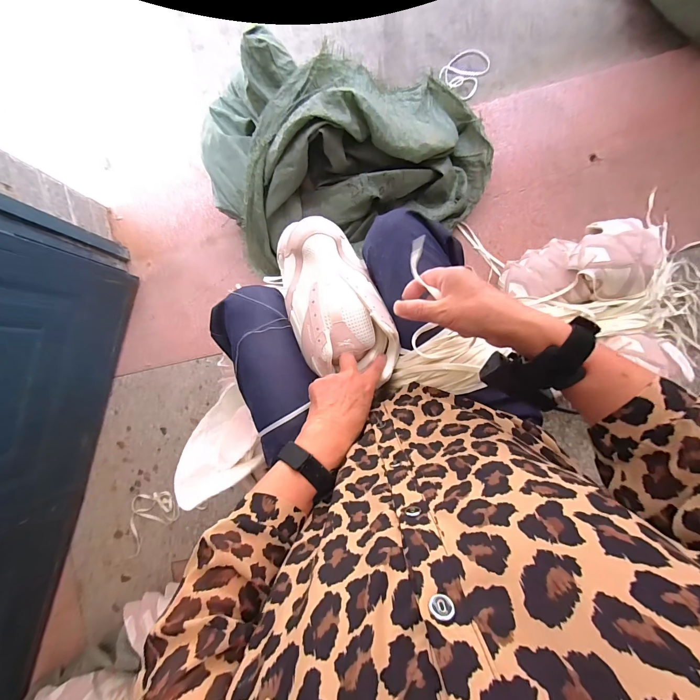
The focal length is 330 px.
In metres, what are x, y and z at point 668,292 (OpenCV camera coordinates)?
(0.801, -0.144, 0.828)

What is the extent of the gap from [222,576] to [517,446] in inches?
10.48

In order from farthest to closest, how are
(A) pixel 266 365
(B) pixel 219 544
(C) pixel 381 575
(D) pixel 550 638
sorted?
(A) pixel 266 365
(B) pixel 219 544
(C) pixel 381 575
(D) pixel 550 638

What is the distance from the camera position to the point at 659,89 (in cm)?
83.4

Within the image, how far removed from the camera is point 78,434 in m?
0.88

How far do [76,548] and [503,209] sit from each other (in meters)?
1.53

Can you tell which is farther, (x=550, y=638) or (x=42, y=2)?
(x=42, y=2)

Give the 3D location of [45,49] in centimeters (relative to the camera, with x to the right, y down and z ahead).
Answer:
(-106.5, -105.0, 115.2)

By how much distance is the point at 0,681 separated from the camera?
2.824 ft

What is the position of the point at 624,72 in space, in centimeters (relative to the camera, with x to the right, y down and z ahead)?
(70.3, -71.1, 84.5)

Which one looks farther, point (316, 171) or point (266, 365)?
point (316, 171)

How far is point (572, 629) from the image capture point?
0.14 m

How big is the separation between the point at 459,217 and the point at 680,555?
0.83 m

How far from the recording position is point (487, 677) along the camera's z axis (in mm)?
136

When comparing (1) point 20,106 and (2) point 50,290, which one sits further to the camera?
(1) point 20,106

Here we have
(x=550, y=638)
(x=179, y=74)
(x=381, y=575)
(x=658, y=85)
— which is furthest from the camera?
(x=179, y=74)

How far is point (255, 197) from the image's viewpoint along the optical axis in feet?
2.38

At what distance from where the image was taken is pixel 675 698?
0.11 metres

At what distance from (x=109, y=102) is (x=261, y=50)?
2.632ft

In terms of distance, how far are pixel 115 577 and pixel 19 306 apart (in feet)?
2.62

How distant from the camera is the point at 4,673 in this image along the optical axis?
866 mm

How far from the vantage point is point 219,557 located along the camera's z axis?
0.26 metres

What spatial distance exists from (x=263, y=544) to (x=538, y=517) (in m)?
0.22
